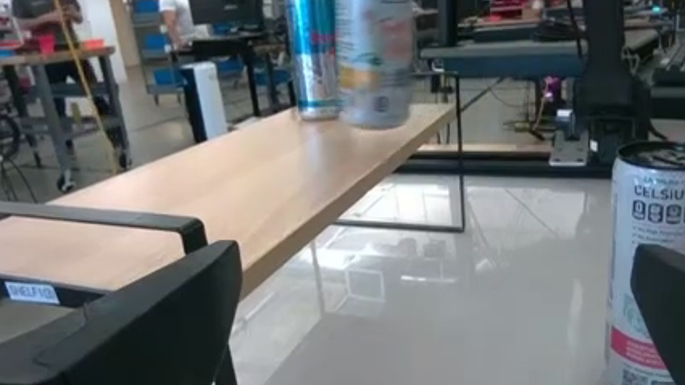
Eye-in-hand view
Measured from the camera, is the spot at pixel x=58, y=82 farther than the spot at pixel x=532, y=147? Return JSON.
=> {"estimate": true}
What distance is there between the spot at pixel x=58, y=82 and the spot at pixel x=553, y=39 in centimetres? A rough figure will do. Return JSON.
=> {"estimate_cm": 333}
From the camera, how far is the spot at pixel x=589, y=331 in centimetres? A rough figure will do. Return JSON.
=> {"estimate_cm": 39}
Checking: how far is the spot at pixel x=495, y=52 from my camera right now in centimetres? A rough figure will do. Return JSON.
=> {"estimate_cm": 92}
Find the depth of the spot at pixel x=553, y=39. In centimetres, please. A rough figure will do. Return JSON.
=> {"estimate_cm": 90}
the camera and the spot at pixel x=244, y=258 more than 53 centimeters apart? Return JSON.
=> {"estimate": false}
